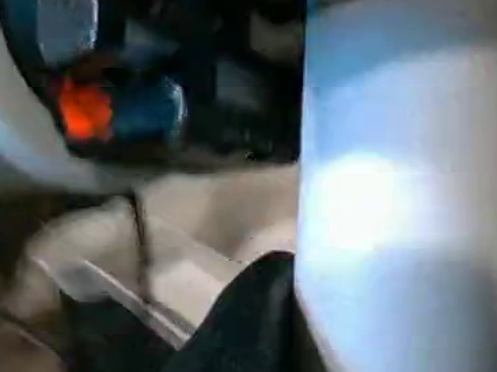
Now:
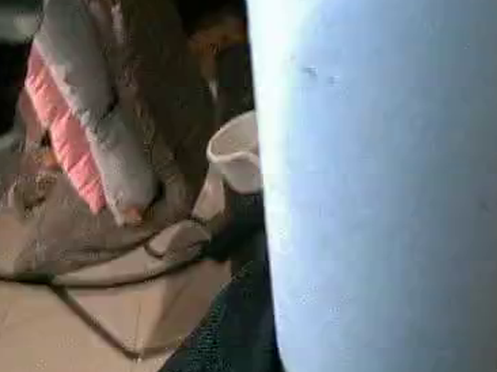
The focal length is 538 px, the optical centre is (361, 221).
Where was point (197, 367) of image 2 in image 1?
on the gripper
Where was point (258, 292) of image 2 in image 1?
on the gripper
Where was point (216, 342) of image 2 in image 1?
on the gripper
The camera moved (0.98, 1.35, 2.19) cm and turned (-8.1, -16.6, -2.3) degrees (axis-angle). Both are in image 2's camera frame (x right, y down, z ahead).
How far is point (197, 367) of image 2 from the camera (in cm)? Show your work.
Match in image 1: it moves with the camera, so can't triangulate
Estimated depth ≈ 7.0 cm
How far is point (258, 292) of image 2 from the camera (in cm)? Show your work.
Match in image 1: it moves with the camera, so can't triangulate
Estimated depth ≈ 8.3 cm
